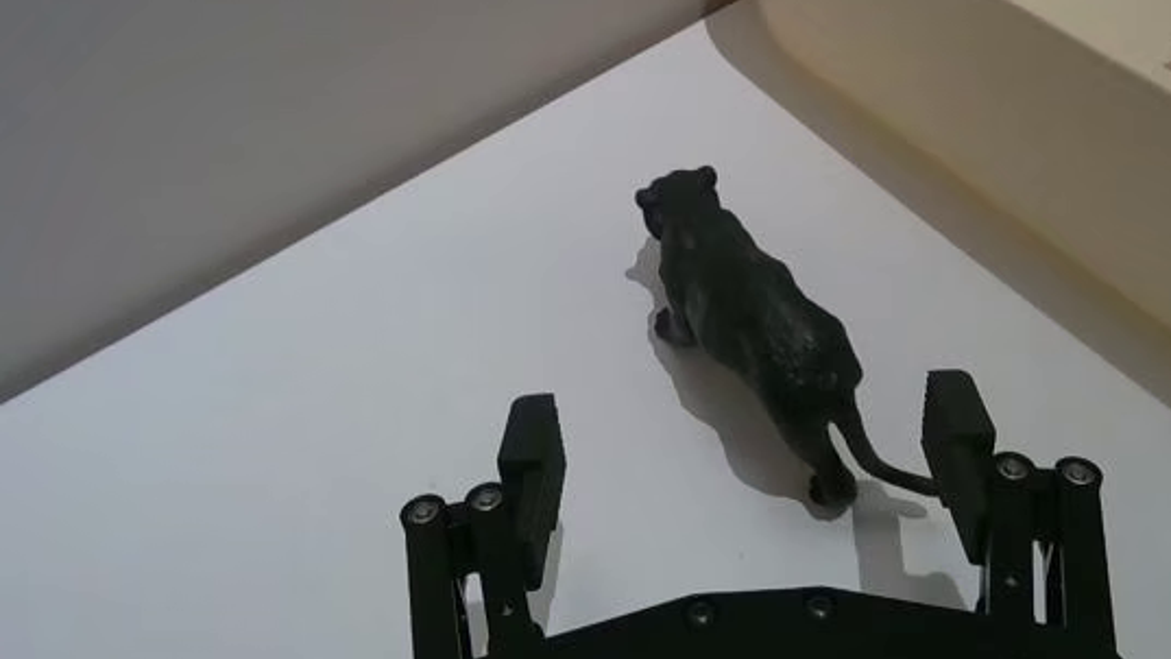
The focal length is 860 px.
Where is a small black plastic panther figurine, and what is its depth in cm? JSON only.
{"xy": [742, 310], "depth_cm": 18.6}
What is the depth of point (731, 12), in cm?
32.7
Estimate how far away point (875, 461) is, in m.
0.187
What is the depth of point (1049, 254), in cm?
24.8
